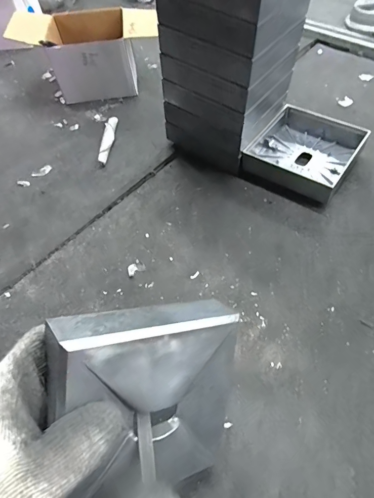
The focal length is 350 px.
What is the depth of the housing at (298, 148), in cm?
51.1
